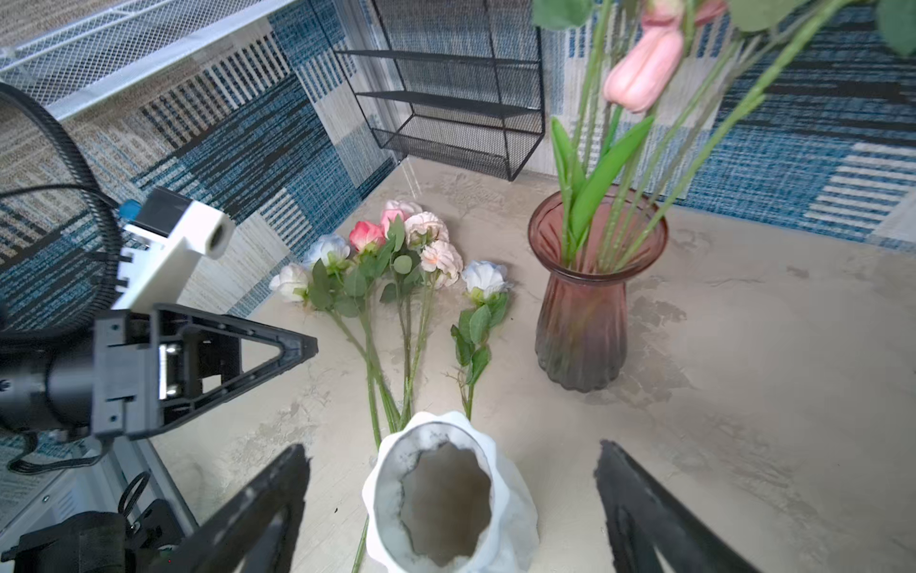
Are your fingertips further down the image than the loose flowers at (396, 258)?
yes
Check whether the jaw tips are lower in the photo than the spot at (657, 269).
yes
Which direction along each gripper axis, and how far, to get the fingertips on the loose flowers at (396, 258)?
8.5 centimetres left, 11.5 centimetres down and 42.2 centimetres forward
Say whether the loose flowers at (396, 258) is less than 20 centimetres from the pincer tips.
no
